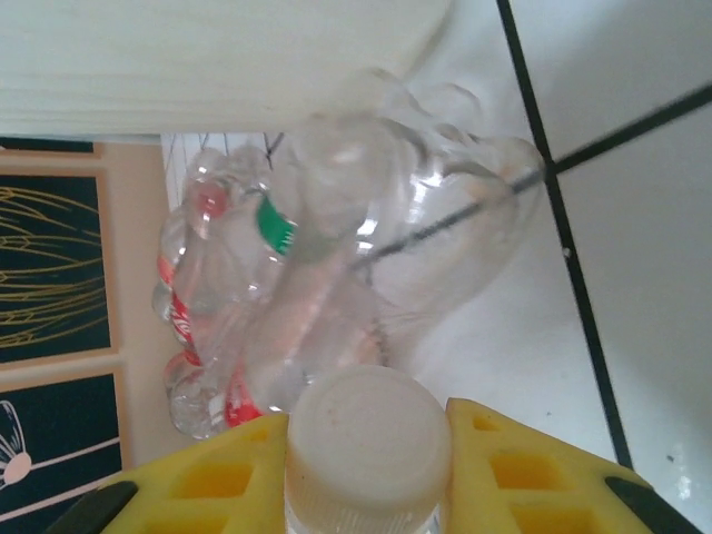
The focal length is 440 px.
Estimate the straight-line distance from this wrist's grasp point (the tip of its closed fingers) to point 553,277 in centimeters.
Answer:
6.6

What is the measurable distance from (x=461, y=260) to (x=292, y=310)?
0.07 metres

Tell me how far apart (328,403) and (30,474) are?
799 millimetres

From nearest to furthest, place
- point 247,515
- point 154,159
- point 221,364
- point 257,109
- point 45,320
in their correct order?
point 247,515
point 257,109
point 221,364
point 45,320
point 154,159

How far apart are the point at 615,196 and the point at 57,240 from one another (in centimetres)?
84.9

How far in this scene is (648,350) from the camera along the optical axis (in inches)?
3.91

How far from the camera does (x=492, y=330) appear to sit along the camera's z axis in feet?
0.46

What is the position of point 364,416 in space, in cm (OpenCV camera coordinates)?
(0.2, 2.6, 8.0)

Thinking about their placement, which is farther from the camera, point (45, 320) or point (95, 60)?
point (45, 320)

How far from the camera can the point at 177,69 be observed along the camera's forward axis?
0.13 m

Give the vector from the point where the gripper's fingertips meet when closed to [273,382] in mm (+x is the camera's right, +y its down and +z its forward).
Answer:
(-33, 7, 73)

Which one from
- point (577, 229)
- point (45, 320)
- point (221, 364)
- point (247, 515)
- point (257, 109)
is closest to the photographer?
point (247, 515)

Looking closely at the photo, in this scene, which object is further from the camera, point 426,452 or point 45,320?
point 45,320

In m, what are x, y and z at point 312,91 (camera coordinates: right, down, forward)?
(-0.015, -0.063, 0.154)

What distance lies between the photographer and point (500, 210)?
13.2 cm

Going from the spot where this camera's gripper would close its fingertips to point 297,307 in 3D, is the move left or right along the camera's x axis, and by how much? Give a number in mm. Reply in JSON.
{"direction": "left", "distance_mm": 26}

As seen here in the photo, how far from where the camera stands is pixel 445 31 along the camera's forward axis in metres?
0.14

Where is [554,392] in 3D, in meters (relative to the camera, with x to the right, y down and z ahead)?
(0.055, 0.034, 0.122)

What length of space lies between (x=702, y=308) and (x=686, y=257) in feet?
0.04

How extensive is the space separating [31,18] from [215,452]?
4.07 inches

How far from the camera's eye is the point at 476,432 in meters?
0.08

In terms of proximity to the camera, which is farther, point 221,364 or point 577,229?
point 221,364

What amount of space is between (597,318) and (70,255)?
32.84 inches

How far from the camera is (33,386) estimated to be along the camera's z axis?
67.9 centimetres

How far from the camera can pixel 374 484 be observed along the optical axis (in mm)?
70

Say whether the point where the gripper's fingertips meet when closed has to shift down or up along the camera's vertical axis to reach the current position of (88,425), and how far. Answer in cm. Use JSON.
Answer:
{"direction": "down", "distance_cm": 21.3}

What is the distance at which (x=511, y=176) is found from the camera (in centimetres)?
12.8
